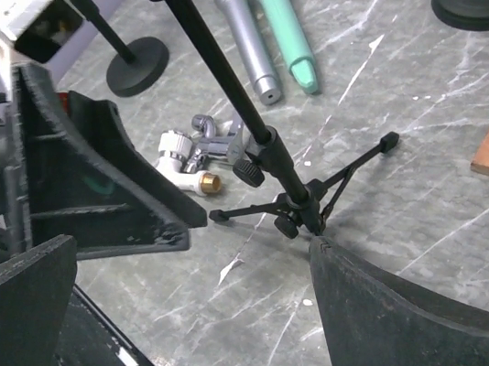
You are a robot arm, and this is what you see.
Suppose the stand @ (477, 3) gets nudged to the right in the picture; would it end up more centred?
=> no
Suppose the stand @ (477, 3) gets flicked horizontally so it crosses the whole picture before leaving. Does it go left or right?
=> left
